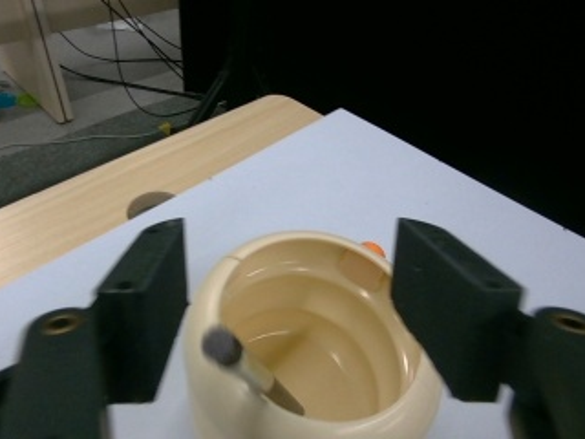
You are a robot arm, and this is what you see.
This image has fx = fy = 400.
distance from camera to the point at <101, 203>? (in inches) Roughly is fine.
13 in.

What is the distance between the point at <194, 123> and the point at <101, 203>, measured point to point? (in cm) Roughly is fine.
103 cm.

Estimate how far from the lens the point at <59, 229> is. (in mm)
310 mm.

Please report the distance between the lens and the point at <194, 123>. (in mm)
1311 mm.

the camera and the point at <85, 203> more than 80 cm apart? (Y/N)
N.

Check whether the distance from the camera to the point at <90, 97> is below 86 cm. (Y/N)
N.

